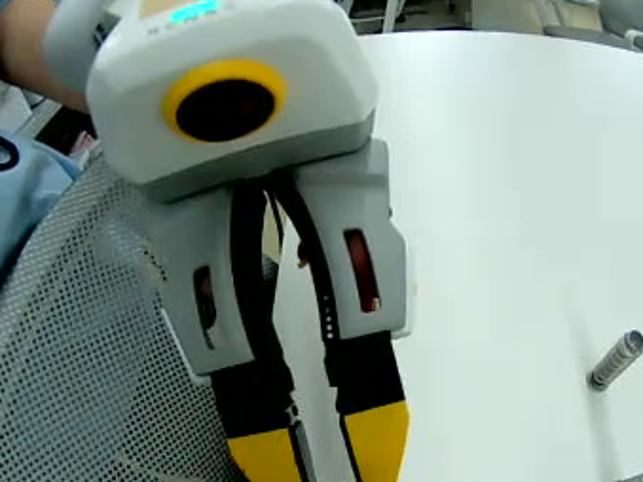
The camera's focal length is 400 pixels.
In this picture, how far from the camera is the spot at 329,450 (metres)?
0.217 metres
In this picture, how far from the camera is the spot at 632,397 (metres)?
0.191 metres
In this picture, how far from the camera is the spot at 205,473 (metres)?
0.232 metres
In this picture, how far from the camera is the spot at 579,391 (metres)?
0.205 metres
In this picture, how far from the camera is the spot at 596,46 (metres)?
0.563 metres
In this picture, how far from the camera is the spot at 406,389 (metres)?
0.234 metres
